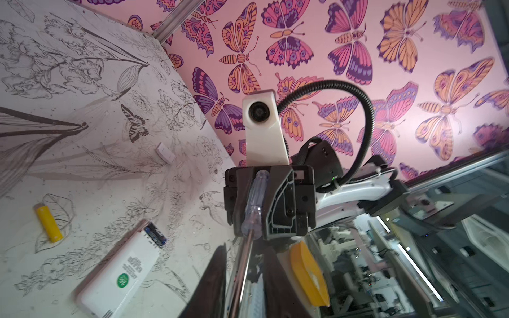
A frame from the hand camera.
What direction, left or right, puts the gripper in line with the black batteries at x=155, y=233?
Answer:
left
How far ahead of the fingertips is the screwdriver at x=253, y=203, measured along the gripper's pointing direction? In m, please. No need to be exact.
Answer:
0.05
